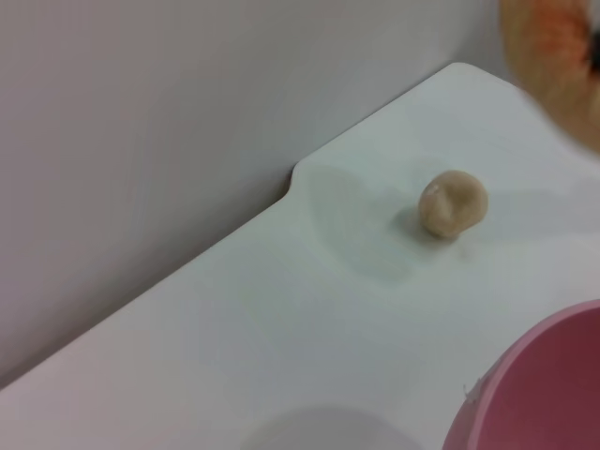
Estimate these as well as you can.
Measured from the camera, point (187, 219) is 460 millimetres away.
From the lens, point (44, 77) is about 283 millimetres away.
The distance separating point (292, 37) and point (411, 35) is roughly 239 millimetres.
The z-distance from the camera to point (292, 37) is 442 millimetres.
From the lens, point (596, 289) is about 511 millimetres away.
The distance from the camera to point (124, 47) is 313 millimetres.
The scene depth at point (250, 232) is 484 millimetres.
